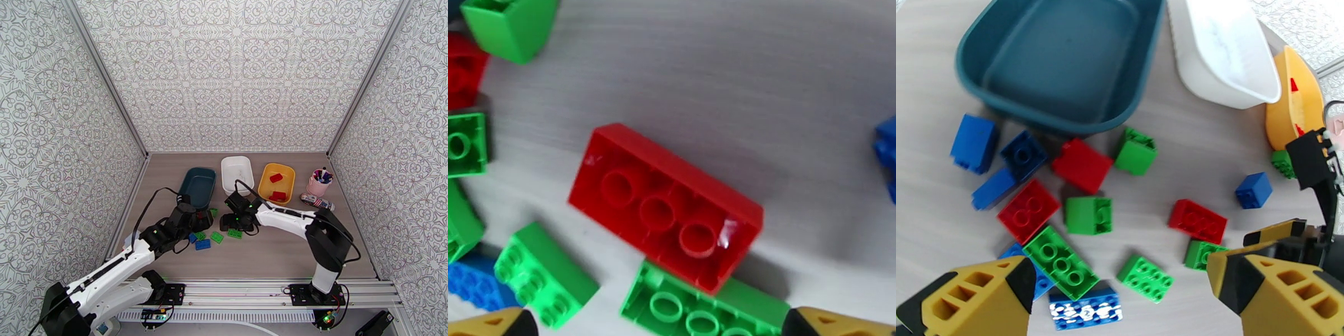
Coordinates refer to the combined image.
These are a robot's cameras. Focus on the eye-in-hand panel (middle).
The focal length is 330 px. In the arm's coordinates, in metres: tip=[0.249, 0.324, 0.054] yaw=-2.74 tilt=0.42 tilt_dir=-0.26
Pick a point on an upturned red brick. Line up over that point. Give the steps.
Upturned red brick: pixel (668, 210)
Going straight down, the gripper lands at: (691, 296)
Gap right in the picture ≈ -0.009 m
Gap up in the picture ≈ 0.030 m
Picture right, in the arm's axes = (cos(yaw), sin(yaw)) = (cos(-2.74), sin(-2.74)) = (-0.920, -0.391)
Picture up, in the arm's axes = (-sin(yaw), cos(yaw)) = (0.391, -0.920)
Move = gap right × picture right + gap up × picture up = -0.009 × (-0.920, -0.391) + 0.030 × (0.391, -0.920) = (0.020, -0.024) m
New position = tip + move = (0.249, 0.324) + (0.020, -0.024) = (0.269, 0.300) m
Distance to move = √(0.020² + (-0.024)²) = 0.031 m
Lined up already (within 0.02 m)? 0.031 ≥ 0.02, so no
